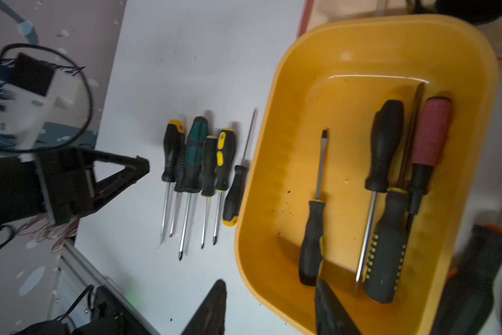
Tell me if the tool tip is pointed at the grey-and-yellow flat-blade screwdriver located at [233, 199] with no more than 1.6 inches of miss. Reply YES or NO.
NO
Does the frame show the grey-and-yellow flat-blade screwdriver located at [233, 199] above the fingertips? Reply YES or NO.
YES
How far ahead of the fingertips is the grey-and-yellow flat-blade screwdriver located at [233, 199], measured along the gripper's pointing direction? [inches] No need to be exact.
approx. 6 inches
